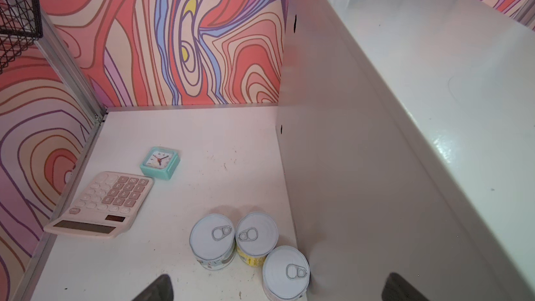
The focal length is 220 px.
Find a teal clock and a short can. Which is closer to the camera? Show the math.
Teal clock: pixel (162, 160), depth ≈ 48.9 cm
Short can: pixel (211, 238), depth ≈ 36.3 cm
Compare the depths: 36.3 < 48.9
Closer: short can
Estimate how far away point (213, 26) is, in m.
0.53
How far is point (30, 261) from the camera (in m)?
0.41
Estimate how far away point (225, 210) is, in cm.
45.9
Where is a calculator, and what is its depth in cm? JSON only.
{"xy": [101, 213], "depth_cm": 40.7}
